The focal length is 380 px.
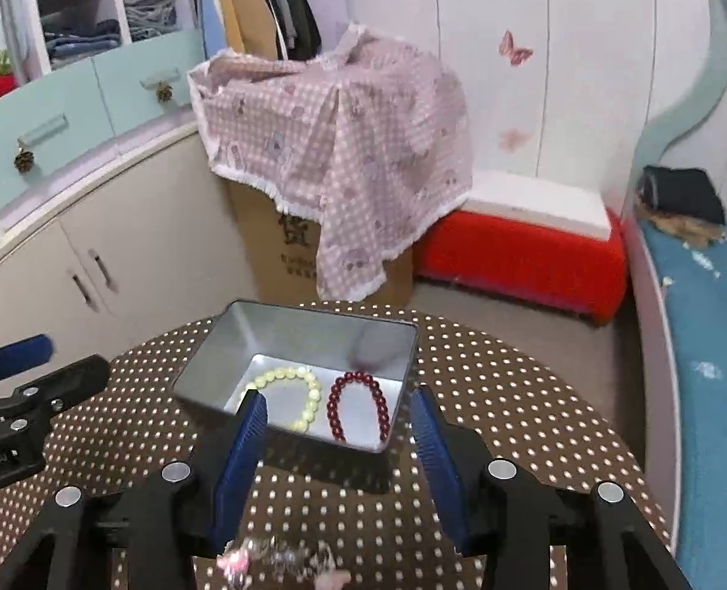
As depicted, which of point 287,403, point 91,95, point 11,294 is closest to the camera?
point 287,403

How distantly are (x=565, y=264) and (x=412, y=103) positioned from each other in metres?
0.707

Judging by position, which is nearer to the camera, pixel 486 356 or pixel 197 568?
pixel 197 568

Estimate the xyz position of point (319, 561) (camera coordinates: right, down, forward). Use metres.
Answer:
(-0.023, 0.160, 0.185)

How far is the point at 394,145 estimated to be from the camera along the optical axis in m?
0.901

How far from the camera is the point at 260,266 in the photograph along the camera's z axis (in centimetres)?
120.9

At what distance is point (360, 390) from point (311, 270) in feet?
2.789

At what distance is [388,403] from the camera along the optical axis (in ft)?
0.895

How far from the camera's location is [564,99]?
1093 mm

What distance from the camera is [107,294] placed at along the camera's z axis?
2.493ft

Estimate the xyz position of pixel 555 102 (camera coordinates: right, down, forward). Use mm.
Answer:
(710, -702, 1117)

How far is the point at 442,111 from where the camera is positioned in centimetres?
107.7

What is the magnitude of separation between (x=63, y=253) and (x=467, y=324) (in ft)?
4.123

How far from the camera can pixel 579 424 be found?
0.791 ft

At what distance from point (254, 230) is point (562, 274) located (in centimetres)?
102.1

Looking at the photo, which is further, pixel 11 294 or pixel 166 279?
pixel 166 279

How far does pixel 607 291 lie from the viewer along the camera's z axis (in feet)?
3.631

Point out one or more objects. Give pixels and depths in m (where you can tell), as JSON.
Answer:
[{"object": "dotted table", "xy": [494, 392], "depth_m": 0.274}, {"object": "red bracelet", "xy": [372, 401]}, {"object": "tin box", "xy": [281, 331], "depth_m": 0.286}, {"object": "yellow bracelet", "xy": [302, 401]}]
